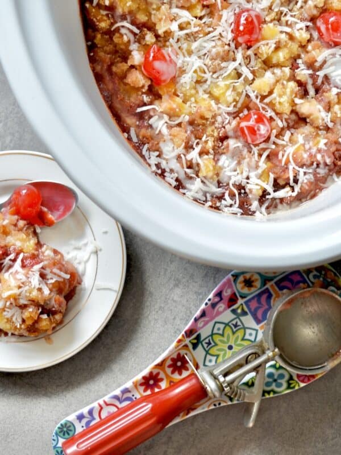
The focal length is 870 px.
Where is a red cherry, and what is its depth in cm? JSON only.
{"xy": [158, 65], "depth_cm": 48.9}
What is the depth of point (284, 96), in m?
0.502
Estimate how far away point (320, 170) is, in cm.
51.2
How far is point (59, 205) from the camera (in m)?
0.597
